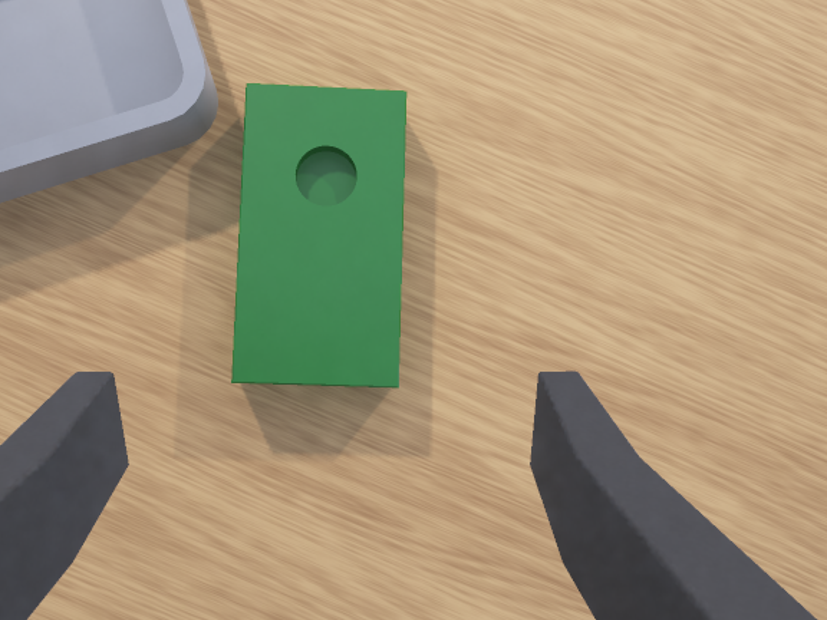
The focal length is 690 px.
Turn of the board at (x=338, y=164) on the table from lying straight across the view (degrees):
89 degrees
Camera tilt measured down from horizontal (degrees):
82 degrees
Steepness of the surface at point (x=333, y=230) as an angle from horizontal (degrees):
0 degrees
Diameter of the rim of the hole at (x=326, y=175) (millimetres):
19 millimeters
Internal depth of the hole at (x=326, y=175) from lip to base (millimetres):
6 millimeters
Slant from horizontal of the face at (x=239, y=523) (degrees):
0 degrees
